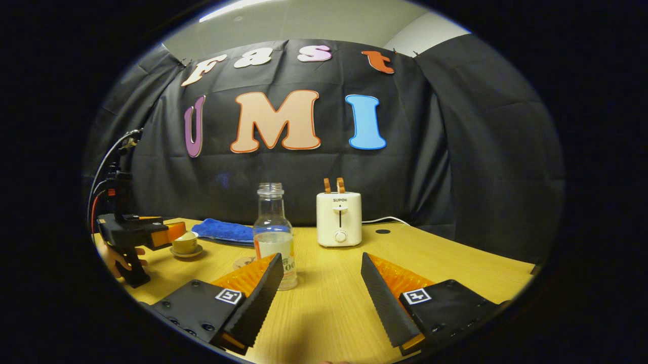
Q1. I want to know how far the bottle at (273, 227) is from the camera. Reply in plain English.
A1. 22.0 cm, roughly.

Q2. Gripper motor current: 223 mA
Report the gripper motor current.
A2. The gripper motor current is 223 mA.

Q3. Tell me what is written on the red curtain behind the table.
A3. The curtain is actually black, and the letters on it read "Fast UMI".

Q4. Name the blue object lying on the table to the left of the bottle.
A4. A blue cloth

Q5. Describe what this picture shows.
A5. A fisheye view from a gripper shows a wooden table with household items and another robotic device on it, in front of a black curtain decorated with colorful letters.

